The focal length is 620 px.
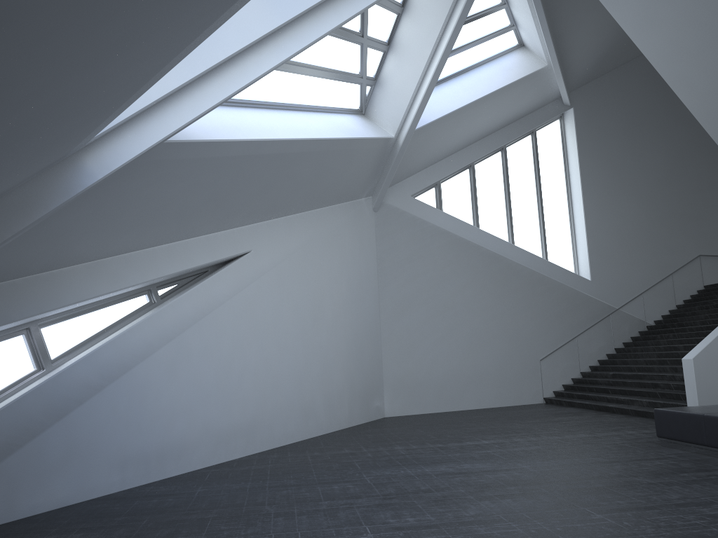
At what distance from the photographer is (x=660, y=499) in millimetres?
6263

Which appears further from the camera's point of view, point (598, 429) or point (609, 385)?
point (609, 385)

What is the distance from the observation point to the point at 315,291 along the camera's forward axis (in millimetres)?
13576

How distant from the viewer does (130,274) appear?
8.97 meters

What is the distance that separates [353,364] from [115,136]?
30.0ft

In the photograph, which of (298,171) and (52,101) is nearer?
(52,101)

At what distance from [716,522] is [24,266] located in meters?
7.71

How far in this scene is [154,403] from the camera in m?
8.77

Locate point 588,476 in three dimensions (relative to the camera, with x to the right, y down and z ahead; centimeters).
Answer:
(281, 253, 760)

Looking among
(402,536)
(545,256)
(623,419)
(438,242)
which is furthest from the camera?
(545,256)

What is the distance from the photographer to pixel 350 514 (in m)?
6.26

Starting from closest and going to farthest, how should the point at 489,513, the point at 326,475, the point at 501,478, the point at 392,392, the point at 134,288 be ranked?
the point at 489,513, the point at 501,478, the point at 326,475, the point at 134,288, the point at 392,392

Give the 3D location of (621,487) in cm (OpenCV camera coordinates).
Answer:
(290, 242, 688)

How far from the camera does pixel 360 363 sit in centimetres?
1531

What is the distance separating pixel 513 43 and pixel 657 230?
852 cm

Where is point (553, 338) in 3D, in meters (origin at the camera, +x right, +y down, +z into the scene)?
(5.96, 2.11, 19.04)

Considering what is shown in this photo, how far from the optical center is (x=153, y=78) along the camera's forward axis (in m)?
4.86

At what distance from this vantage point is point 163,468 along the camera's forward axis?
8.79 meters

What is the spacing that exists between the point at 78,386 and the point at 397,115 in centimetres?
1005

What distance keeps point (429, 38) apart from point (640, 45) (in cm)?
436

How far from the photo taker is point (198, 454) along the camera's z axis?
9.51 meters

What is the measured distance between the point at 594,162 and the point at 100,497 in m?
18.4
